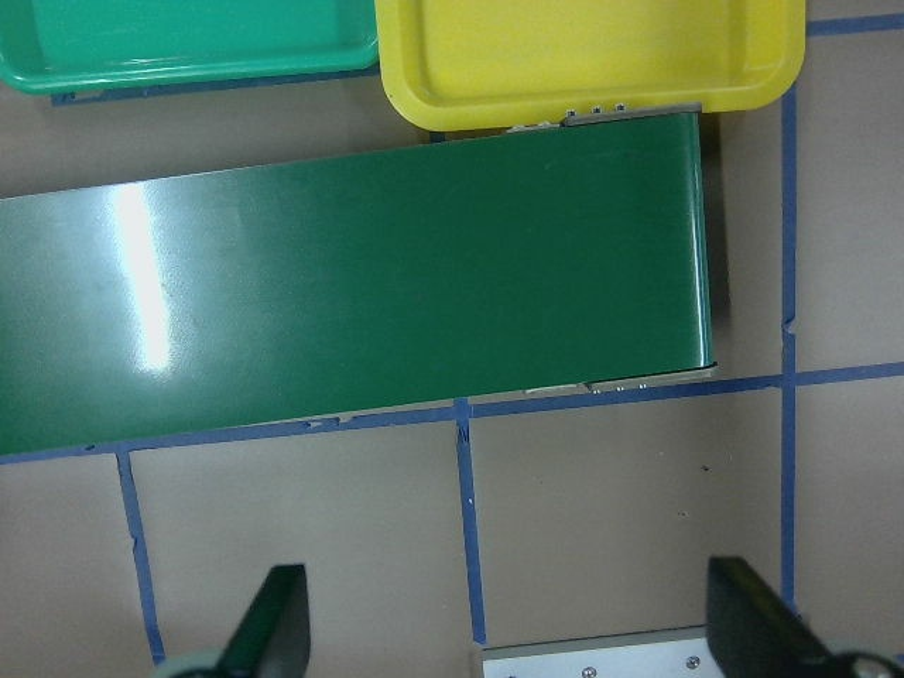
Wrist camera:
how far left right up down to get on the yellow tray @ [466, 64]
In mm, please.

Left by 5 millimetres, up by 207 millimetres.

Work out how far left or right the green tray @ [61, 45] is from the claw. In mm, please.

Left by 267 millimetres.

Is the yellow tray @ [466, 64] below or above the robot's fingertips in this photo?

Above.

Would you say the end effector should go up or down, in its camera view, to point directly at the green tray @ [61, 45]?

Up.

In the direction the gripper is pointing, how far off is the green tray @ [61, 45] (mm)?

286 millimetres.

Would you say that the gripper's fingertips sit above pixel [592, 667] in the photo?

Yes.

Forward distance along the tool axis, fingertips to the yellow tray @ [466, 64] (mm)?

296 millimetres.

